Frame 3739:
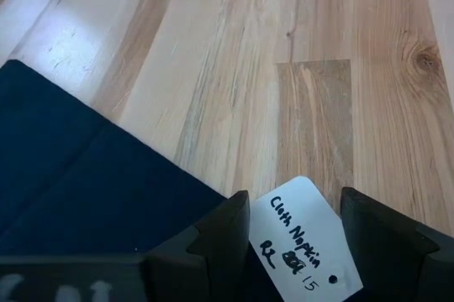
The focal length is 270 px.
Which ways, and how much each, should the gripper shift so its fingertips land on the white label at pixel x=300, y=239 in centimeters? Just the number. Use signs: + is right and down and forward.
0, 1, -1

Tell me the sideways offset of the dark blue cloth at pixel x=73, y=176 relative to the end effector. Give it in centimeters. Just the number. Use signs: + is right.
-12

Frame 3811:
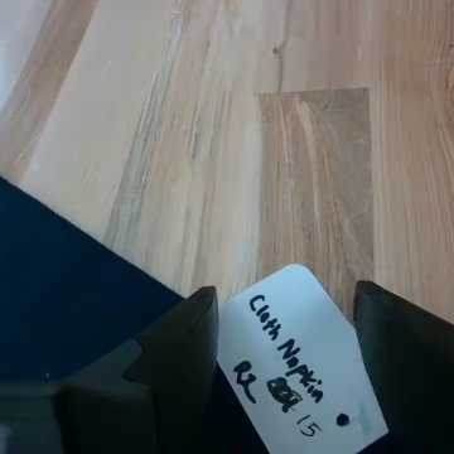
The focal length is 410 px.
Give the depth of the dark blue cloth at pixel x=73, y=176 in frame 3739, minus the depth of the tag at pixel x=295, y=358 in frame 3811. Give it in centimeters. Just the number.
4

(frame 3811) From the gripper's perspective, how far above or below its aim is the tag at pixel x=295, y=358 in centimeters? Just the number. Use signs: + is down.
1

